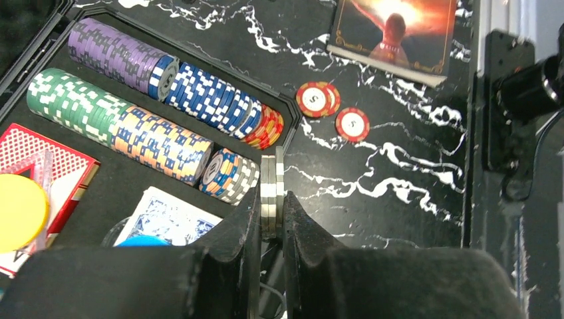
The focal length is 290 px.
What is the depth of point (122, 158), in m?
0.220
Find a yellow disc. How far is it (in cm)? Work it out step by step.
Location: (24, 202)
Edge pixels: (24, 177), (24, 246)
Size in pixels = 246 - 177 = 69 px
Real size: about 4.4 cm
Distance = focal length * real size / size in pixels = 290 * 4.4 / 69 = 18.5 cm
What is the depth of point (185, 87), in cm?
22.7
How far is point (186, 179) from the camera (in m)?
0.219
